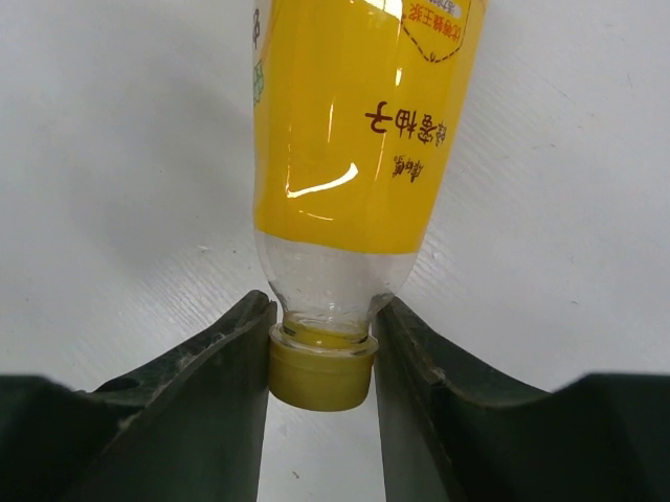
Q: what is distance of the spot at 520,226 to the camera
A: 23.4 cm
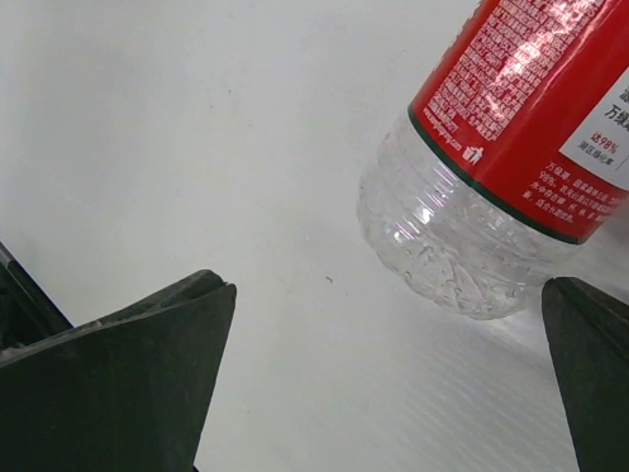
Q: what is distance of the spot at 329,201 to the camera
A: 24.4 cm
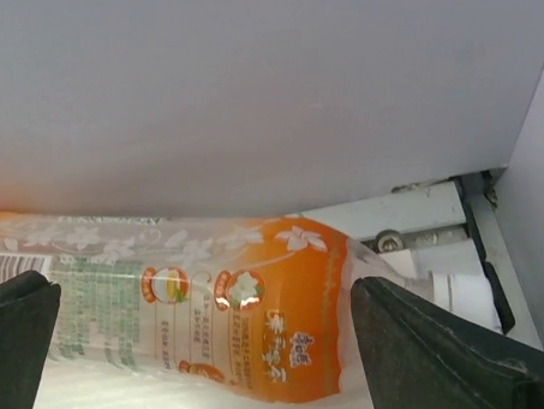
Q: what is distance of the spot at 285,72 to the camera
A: 17.5 cm
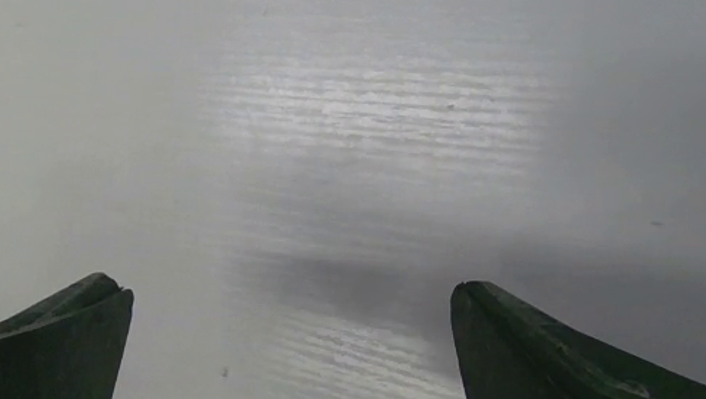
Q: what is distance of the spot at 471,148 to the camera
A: 17.0 cm
